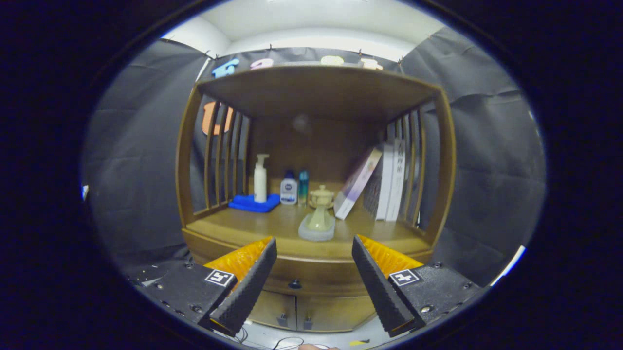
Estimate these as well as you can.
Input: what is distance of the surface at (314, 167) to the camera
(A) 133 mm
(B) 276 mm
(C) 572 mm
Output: (C)
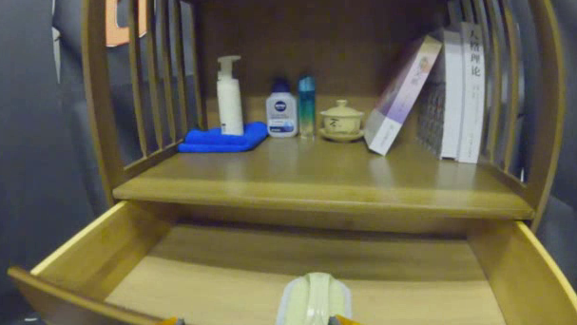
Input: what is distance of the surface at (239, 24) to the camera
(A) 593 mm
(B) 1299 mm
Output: (A)
